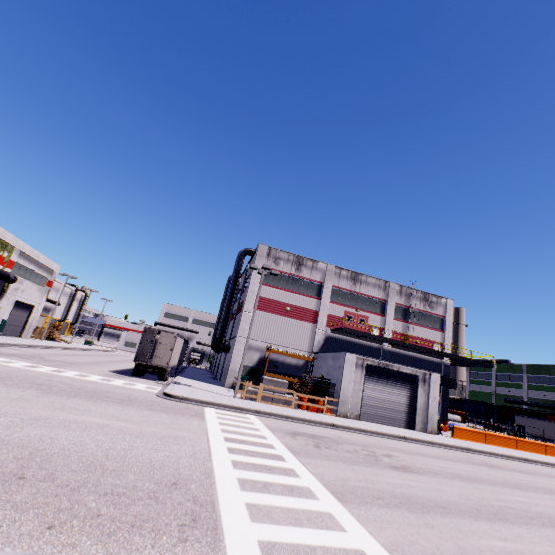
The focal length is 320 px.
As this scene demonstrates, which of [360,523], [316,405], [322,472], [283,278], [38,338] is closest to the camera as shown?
[360,523]

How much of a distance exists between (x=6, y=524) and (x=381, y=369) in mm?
25791

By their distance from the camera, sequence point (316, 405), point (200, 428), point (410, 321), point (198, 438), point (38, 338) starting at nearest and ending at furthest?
point (198, 438)
point (200, 428)
point (316, 405)
point (410, 321)
point (38, 338)

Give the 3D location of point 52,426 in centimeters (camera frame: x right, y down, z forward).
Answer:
(-605, 406, 888)

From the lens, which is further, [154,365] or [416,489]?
[154,365]

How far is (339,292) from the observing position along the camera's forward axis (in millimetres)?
35757

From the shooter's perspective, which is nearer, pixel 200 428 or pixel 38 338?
pixel 200 428

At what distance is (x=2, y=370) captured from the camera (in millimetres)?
16382

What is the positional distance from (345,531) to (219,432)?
7.21m

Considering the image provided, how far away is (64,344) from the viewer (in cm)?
5004

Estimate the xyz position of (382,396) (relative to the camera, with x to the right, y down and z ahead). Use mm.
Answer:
(8663, 9848, 25914)

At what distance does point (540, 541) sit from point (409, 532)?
380 cm

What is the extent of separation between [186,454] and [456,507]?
24.9 feet

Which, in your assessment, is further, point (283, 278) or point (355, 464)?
point (283, 278)

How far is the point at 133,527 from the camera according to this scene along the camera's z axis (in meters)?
4.79

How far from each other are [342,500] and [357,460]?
200 inches

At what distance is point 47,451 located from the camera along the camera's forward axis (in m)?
7.06

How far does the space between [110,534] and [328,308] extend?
31.4 meters

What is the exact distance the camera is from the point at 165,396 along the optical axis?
18.2 m

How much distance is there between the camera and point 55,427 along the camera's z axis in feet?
29.0

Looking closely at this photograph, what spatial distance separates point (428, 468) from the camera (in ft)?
43.4

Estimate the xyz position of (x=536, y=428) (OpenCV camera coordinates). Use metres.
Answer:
(42.01, 24.63, 50.23)

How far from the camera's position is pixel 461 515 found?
812 cm
